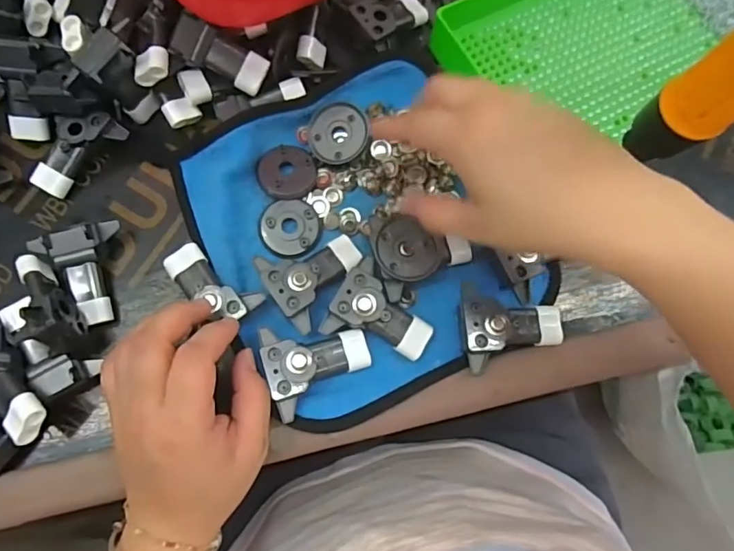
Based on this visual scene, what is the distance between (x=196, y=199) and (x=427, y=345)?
18.3 cm

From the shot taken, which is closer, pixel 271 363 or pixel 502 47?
pixel 271 363

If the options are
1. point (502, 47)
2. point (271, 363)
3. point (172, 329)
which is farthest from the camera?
point (502, 47)

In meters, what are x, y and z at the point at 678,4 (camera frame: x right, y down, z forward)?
(0.234, -0.205, 0.410)

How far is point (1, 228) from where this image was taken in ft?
1.112

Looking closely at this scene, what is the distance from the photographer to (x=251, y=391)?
0.289m

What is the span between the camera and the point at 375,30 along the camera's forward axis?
0.367 m

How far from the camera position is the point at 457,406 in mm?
338

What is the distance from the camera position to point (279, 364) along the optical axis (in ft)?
1.014

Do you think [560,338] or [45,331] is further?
[560,338]

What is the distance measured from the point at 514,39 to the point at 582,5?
0.065m

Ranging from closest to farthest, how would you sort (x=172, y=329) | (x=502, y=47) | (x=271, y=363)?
(x=172, y=329)
(x=271, y=363)
(x=502, y=47)

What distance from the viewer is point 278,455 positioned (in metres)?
0.318

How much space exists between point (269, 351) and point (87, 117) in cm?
19.9

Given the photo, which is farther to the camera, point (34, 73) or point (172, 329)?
point (34, 73)

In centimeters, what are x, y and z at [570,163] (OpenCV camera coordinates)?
(8.9, -5.0, 23.8)

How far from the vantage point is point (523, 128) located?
9.43 inches

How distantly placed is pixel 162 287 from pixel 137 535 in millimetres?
148

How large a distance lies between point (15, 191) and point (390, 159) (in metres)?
0.261

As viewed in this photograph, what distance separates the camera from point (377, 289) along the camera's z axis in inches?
12.72

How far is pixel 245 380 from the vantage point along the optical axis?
0.960ft

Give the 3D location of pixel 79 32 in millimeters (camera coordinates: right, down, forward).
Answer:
(-179, -150, 307)

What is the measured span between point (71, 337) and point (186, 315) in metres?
0.090
